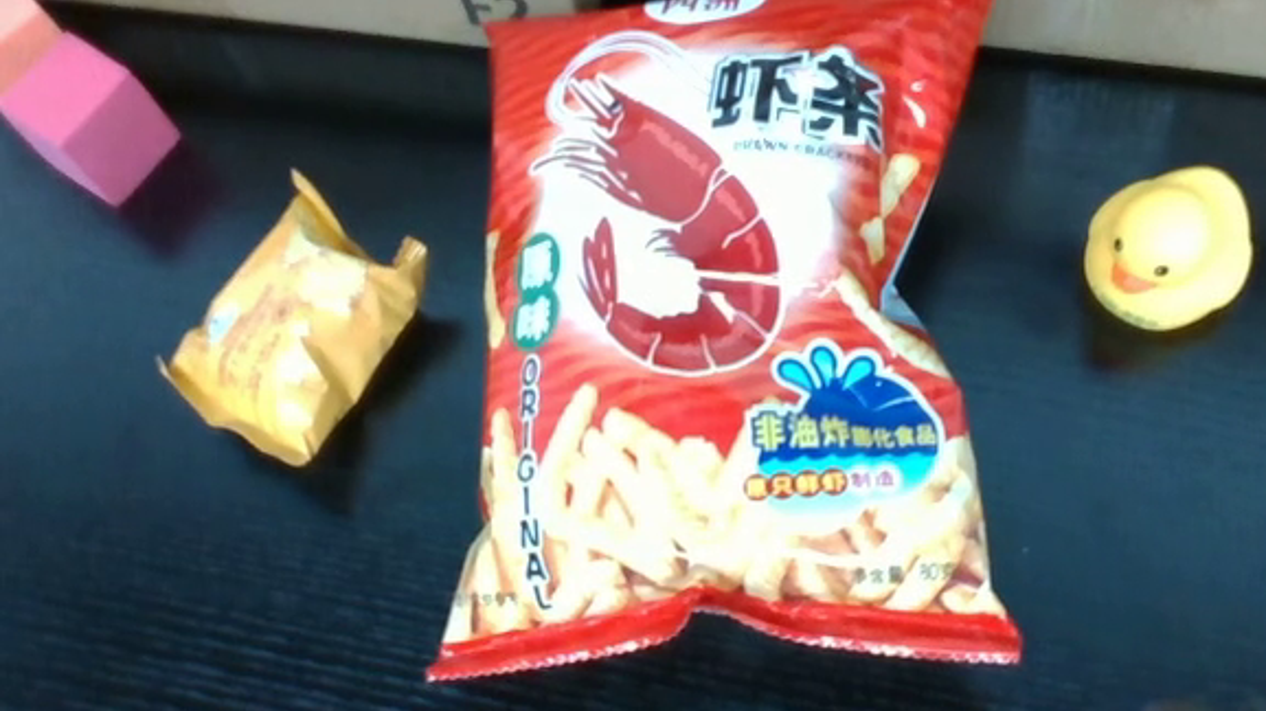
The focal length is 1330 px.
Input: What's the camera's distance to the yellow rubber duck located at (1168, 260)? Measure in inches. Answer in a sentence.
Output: Along the camera's viewing axis, the yellow rubber duck located at (1168, 260) is 15.3 in out.
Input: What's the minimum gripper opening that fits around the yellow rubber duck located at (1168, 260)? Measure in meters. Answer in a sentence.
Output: From the image, the width of the yellow rubber duck located at (1168, 260) is estimated at 0.049 m.
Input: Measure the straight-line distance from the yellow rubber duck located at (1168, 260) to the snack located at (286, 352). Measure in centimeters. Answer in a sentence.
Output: Measured point to point, the yellow rubber duck located at (1168, 260) and the snack located at (286, 352) are 26.6 cm apart.
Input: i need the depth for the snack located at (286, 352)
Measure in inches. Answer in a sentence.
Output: From the viewpoint of this photo, the snack located at (286, 352) is 16.3 in away.
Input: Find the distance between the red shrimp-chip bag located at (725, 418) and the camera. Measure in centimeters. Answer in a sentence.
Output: Relative to the camera, the red shrimp-chip bag located at (725, 418) sits at a depth of 34.8 cm.
